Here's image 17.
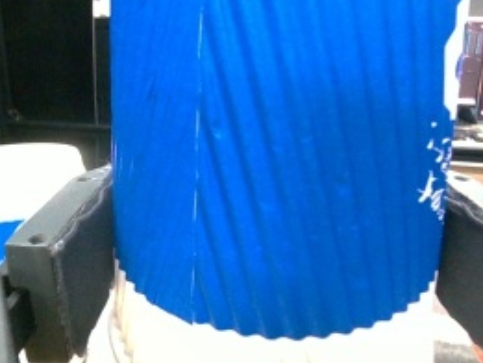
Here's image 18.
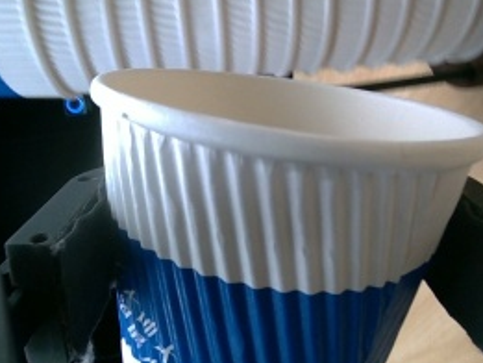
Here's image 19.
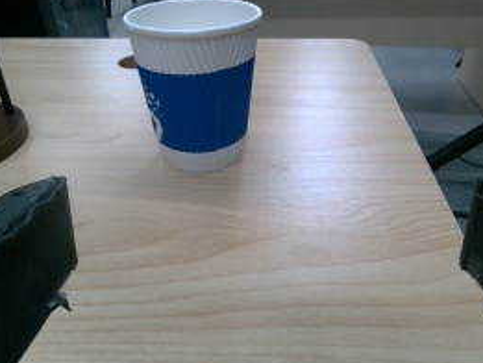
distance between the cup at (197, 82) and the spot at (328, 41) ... 0.31 metres.
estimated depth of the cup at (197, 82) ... 0.21 metres.
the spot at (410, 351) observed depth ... 0.16 metres.
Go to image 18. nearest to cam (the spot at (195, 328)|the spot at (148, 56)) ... The spot at (195, 328).
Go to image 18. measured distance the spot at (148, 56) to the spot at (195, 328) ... 0.14 metres.
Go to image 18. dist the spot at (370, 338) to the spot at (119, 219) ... 0.05 metres.
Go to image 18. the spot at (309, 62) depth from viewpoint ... 0.19 metres.
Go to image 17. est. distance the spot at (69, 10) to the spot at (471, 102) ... 1.56 metres.
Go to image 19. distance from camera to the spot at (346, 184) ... 0.25 metres.
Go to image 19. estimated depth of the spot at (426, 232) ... 0.21 metres.
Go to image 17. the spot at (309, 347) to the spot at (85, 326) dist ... 0.04 metres.
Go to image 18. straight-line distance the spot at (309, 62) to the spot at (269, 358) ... 0.15 metres.
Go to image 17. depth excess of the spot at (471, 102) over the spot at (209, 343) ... 1.60 metres.
